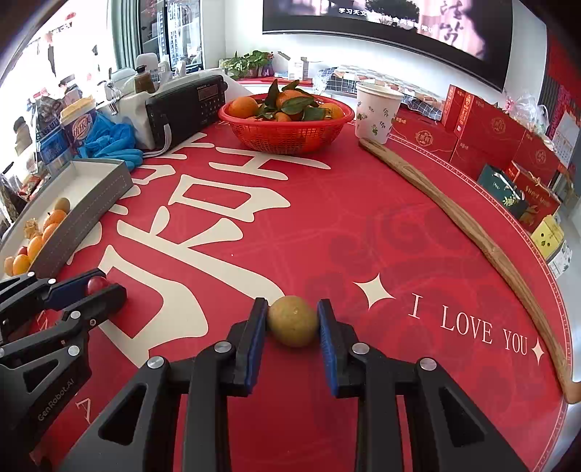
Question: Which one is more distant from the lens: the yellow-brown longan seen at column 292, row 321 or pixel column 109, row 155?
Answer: pixel column 109, row 155

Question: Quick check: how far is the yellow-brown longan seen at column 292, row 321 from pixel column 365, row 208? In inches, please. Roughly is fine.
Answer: 5 inches

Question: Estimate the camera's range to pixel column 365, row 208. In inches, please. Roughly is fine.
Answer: 8 inches

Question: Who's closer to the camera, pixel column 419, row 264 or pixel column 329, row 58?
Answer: pixel column 419, row 264

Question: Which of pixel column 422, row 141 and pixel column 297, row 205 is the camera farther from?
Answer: pixel column 422, row 141

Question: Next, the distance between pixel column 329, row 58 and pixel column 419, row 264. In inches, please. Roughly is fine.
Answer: 72 inches

